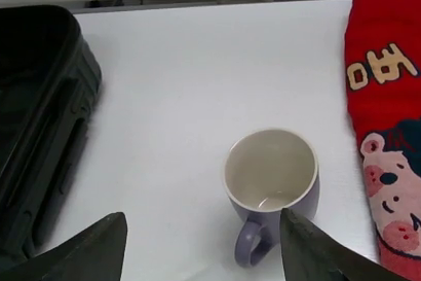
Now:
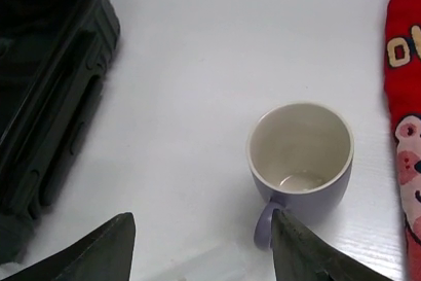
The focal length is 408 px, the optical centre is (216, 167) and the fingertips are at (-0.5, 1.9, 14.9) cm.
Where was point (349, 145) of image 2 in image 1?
[314, 165]
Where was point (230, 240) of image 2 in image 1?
[215, 262]
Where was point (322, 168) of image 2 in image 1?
[292, 187]
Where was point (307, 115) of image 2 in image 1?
[274, 140]
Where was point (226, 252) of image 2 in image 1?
[213, 274]
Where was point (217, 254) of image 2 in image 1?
[204, 277]
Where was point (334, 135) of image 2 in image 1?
[299, 156]
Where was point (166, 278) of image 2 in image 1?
out of view
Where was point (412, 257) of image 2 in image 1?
[384, 263]
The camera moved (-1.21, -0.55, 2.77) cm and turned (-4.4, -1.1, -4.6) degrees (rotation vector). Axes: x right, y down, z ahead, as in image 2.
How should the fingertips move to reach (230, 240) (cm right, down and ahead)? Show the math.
Match in image 1: (215, 262)
Lens distortion: small
Corrected for the turn = (215, 262) rotated by (4.4, 1.1, 4.6) degrees = (217, 229)
Parallax in x = 217 - 230 = -13 px
Pixels from centre = 217 - 216 = 1 px
Depth = (focal length * move right - pixels from centre * move ahead) / parallax = (408 * (-1.21) - 1 * 2.77) / (-13) = (-493.68 - 2.77) / (-13) = -496.45 / (-13) = 38.2 cm
Right of the camera = (x - centre x) * depth / focal length = (230 - 216) * 38.2 / 408 = 1.3 cm
Down from the camera = (y - centre y) * depth / focal length = (240 - 167) * 38.2 / 408 = 6.8 cm
Offset = (right, down, depth) - fingertips = (1.3, 6.8, 38.2) - (-0.5, 1.9, 14.9) = (1.8, 4.9, 23.3) cm
Between the fingers? no
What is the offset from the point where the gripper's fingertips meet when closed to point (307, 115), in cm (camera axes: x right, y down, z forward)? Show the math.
Match in image 1: (274, 140)
Lens distortion: small
Corrected for the turn = (274, 140) rotated by (4.4, 1.1, 4.6) degrees = (286, 113)
Parallax in x = 286 - 307 = -21 px
Pixels from centre = 286 - 216 = 70 px
Depth = (focal length * move right - pixels from centre * move ahead) / parallax = (408 * (-1.21) - 70 * 2.77) / (-21) = (-493.68 - 193.9) / (-21) = -687.58 / (-21) = 32.7 cm
Right of the camera = (x - centre x) * depth / focal length = (307 - 216) * 32.7 / 408 = 7.3 cm
Down from the camera = (y - centre y) * depth / focal length = (115 - 167) * 32.7 / 408 = -4.2 cm
Offset = (right, down, depth) - fingertips = (7.3, -4.2, 32.7) - (-0.5, 1.9, 14.9) = (7.8, -6.1, 17.8) cm
Between the fingers? no
